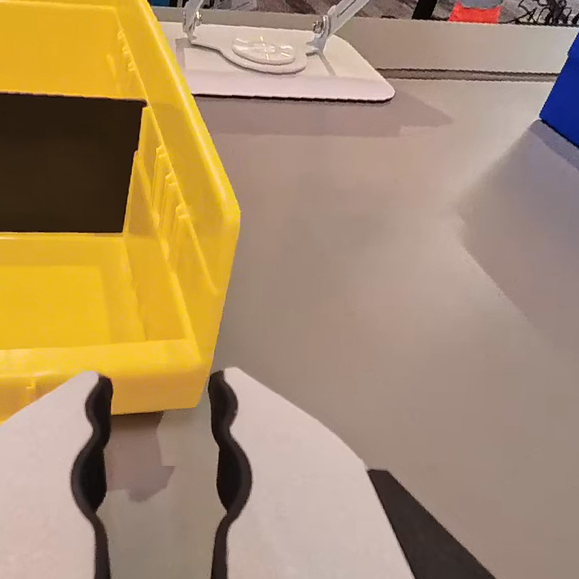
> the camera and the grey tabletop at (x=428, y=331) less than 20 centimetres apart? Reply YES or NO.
NO
